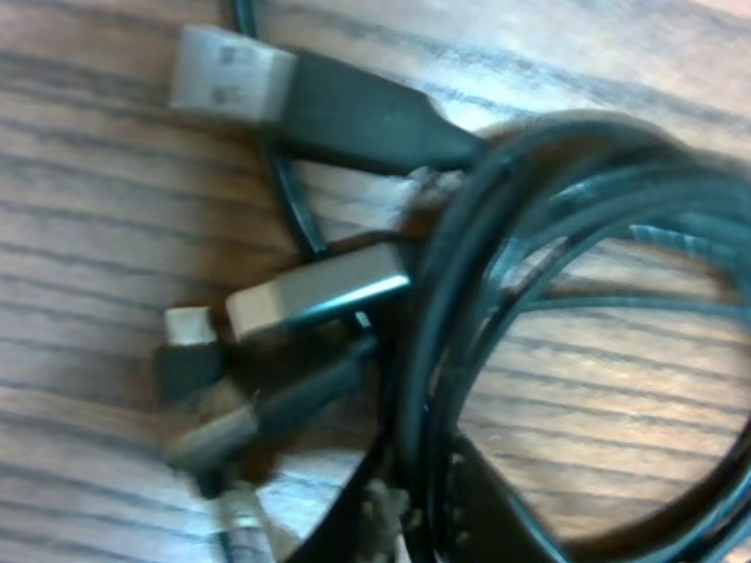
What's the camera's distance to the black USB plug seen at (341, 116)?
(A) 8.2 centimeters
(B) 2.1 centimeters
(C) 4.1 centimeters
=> (A) 8.2 centimeters
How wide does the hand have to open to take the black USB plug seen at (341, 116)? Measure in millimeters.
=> 16 millimeters
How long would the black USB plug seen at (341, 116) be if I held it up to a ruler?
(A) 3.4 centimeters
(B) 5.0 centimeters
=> (B) 5.0 centimeters
